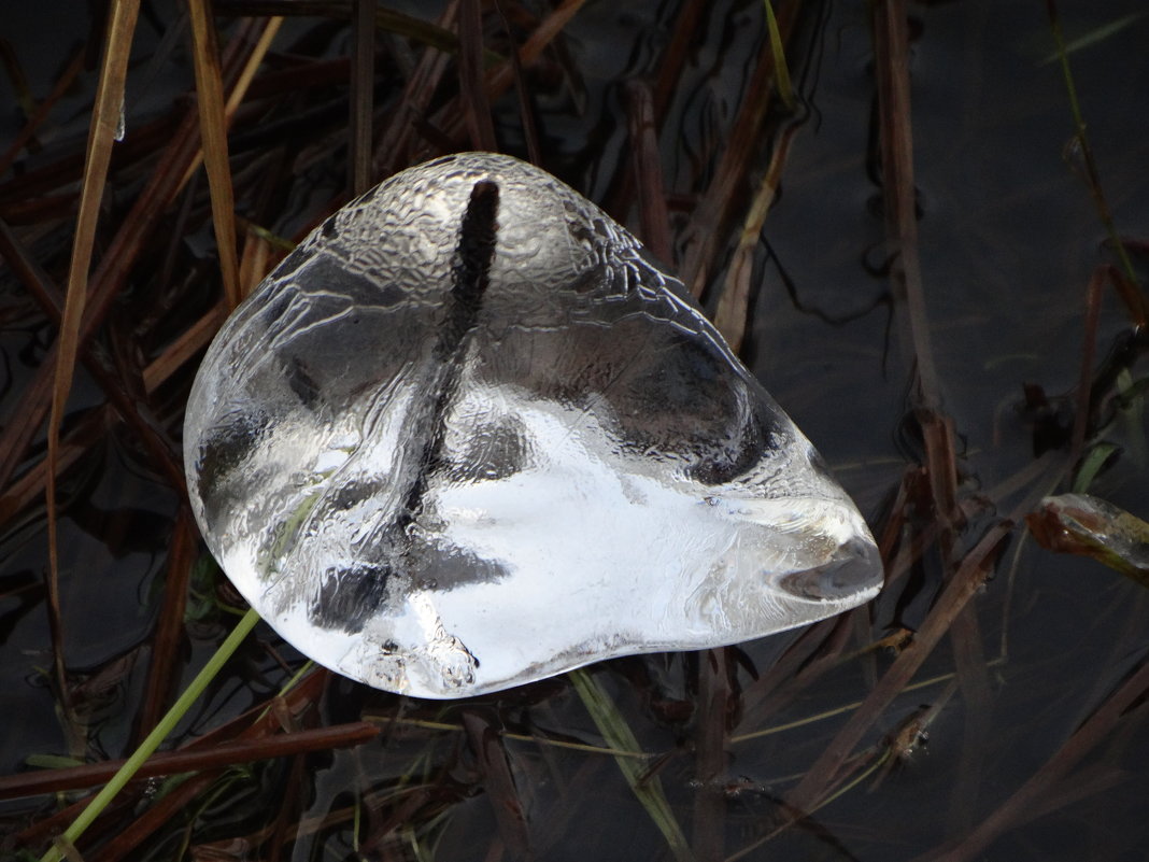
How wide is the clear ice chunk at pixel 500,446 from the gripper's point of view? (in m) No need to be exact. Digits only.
0.10

